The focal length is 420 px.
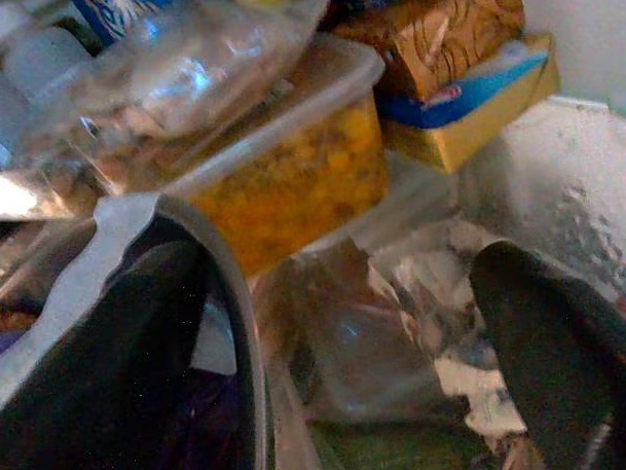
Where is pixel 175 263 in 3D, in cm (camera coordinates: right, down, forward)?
(-2.6, 0.5, 8.0)

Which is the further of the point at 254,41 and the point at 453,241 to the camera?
the point at 453,241

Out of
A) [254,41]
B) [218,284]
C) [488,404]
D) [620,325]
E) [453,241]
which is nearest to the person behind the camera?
[620,325]

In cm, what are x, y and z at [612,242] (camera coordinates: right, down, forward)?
(15.0, 0.4, 20.9)

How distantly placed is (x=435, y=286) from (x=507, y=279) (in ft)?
0.473

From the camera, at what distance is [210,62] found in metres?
0.148

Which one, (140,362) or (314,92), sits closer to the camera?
(140,362)

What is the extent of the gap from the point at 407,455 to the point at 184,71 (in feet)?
0.742

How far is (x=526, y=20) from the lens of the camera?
187 mm

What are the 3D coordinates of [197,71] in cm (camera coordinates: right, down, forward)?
(-4.1, -5.8, 14.8)

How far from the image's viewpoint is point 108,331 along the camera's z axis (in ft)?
0.202

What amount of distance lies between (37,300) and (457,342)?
18.1cm

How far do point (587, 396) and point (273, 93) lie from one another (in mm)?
144

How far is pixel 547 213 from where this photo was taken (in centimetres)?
23.5

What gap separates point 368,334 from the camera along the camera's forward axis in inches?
10.06

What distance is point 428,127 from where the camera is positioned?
0.186 metres

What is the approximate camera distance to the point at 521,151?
0.743 ft

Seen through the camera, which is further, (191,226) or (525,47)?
(525,47)

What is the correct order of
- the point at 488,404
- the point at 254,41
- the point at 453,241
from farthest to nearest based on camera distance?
the point at 453,241
the point at 488,404
the point at 254,41

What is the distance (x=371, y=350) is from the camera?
0.257m

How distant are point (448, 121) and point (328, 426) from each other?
0.610 ft

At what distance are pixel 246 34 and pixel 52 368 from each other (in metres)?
0.127

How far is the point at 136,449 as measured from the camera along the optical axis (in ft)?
0.216
